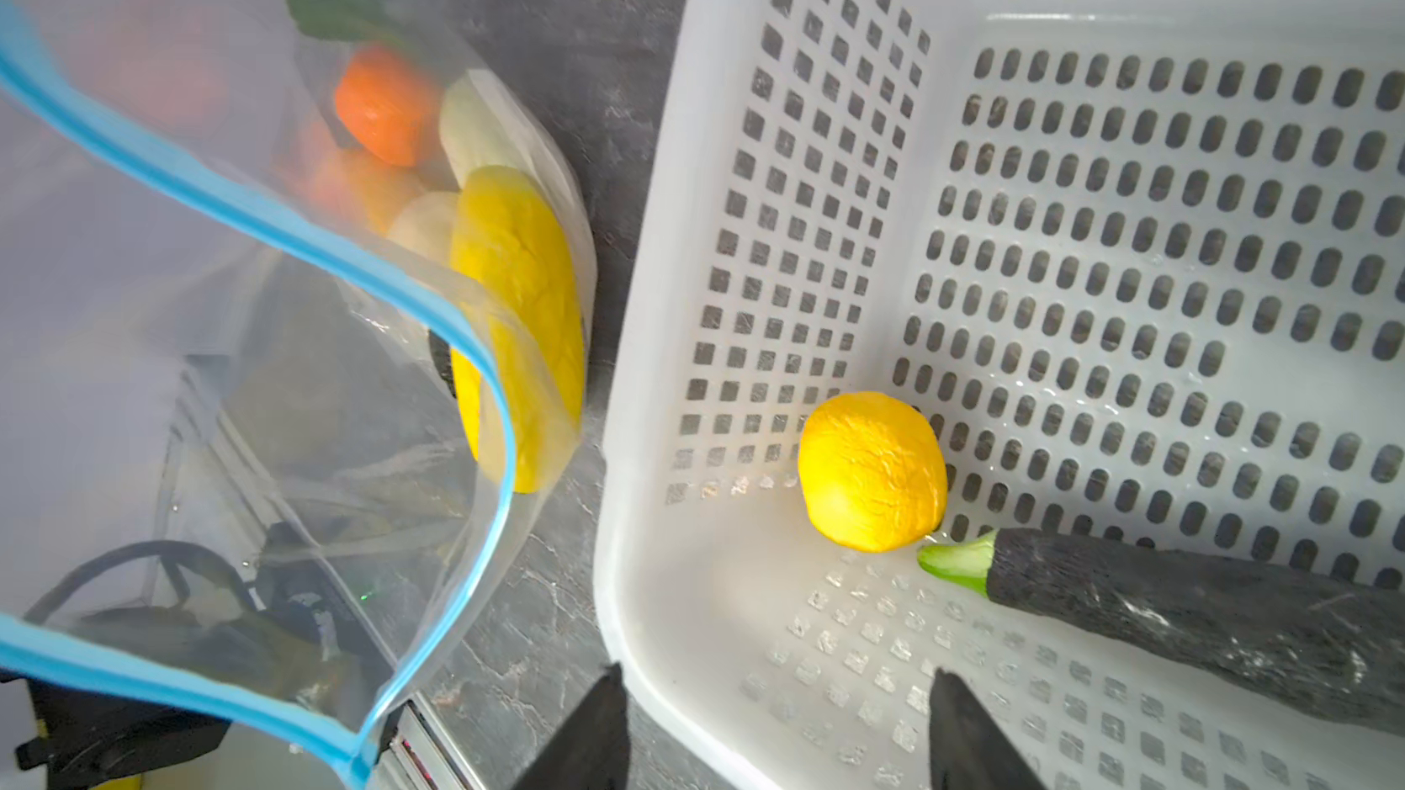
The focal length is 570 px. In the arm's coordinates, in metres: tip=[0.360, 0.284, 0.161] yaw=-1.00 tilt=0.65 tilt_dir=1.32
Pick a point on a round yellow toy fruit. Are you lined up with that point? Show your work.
Round yellow toy fruit: pixel (871, 453)
Spot straight below the gripper: (917, 540)
Error right in the image ≈ -0.012 m
Error up in the image ≈ 0.028 m
Image right, in the arm's axes = (cos(yaw), sin(yaw)) = (cos(-1.00), sin(-1.00)) = (0.540, -0.841)
Image up, in the arm's axes = (-sin(yaw), cos(yaw)) = (0.841, 0.540)
Move = error right × image right + error up × image up = -0.012 × (0.540, -0.841) + 0.028 × (0.841, 0.540) = (0.017, 0.025) m
Goal = tip + move = (0.360, 0.284) + (0.017, 0.025) = (0.377, 0.309) m
Distance to move = √(0.017² + 0.025²) = 0.030 m
Lined up (within 0.02 m)? 0.030 ≥ 0.02, so no
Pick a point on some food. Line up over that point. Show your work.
Food: pixel (511, 250)
Spot straight below the gripper: (917, 540)
Error right in the image ≈ -0.147 m
Error up in the image ≈ 0.098 m
Image right, in the arm's axes = (cos(yaw), sin(yaw)) = (cos(-1.00), sin(-1.00)) = (0.540, -0.841)
Image up, in the arm's axes = (-sin(yaw), cos(yaw)) = (0.841, 0.540)
Move = error right × image right + error up × image up = -0.147 × (0.540, -0.841) + 0.098 × (0.841, 0.540) = (0.003, 0.177) m
Goal = tip + move = (0.360, 0.284) + (0.003, 0.177) = (0.363, 0.461) m
Distance to move = √(0.003² + 0.177²) = 0.177 m
Already lined up (within 0.02 m)? 0.177 ≥ 0.02, so no
